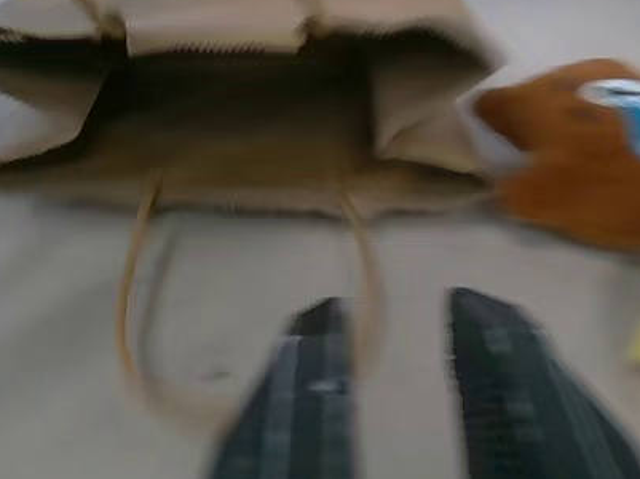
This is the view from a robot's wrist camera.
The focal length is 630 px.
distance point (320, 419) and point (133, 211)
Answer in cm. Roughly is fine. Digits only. 19
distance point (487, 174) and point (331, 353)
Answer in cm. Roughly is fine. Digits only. 19
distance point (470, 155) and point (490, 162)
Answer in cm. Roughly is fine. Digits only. 3
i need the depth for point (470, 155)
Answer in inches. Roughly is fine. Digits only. 10
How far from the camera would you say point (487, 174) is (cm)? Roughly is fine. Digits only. 25
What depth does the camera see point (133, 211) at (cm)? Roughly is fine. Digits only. 25
